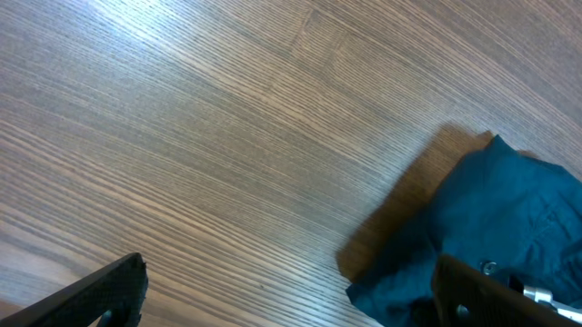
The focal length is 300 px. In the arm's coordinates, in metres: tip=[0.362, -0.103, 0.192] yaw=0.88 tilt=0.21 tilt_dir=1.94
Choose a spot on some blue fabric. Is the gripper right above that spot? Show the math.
Blue fabric: at (500, 216)
Spot straight below the gripper: (269, 142)
Gap right in the picture ≈ 0.225 m
Gap up in the picture ≈ -0.067 m
Picture right, in the arm's axes = (cos(yaw), sin(yaw)) = (cos(0.88), sin(0.88)) = (0.637, 0.771)
Picture up, in the arm's axes = (-sin(yaw), cos(yaw)) = (-0.771, 0.637)
Move = gap right × picture right + gap up × picture up = 0.225 × (0.637, 0.771) + (-0.067) × (-0.771, 0.637) = (0.195, 0.131) m
New position = tip + move = (0.362, -0.103) + (0.195, 0.131) = (0.557, 0.028) m
Distance to move = √(0.195² + 0.131²) = 0.235 m
Lined up (within 0.02 m)? 0.235 ≥ 0.02, so no
